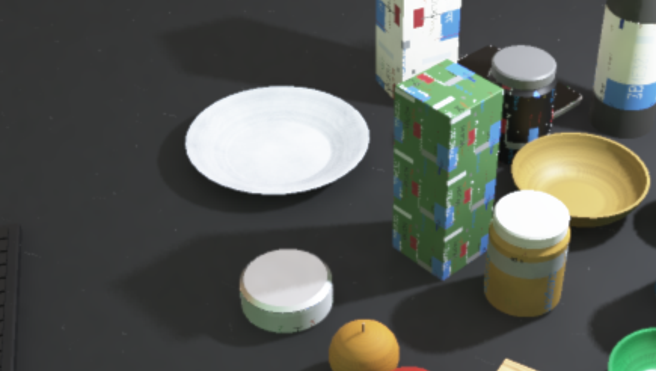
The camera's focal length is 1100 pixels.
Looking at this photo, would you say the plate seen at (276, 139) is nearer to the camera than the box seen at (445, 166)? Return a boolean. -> false
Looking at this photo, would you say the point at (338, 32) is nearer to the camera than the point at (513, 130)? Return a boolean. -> false
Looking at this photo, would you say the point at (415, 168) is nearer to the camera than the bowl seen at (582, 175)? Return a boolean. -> true
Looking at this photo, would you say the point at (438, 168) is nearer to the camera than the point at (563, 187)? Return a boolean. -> true
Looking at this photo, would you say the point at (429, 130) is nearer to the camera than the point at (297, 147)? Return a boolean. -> true
